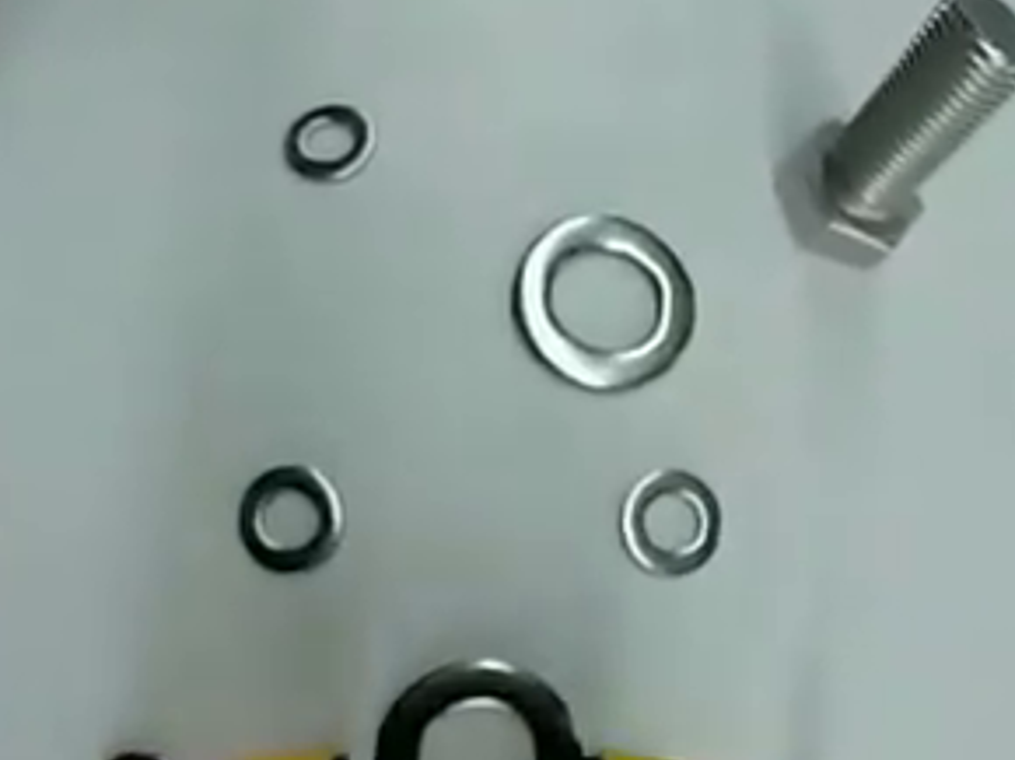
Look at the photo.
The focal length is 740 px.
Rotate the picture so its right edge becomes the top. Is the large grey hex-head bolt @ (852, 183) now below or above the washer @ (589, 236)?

above

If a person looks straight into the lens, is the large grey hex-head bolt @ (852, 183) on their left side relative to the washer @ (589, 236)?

yes

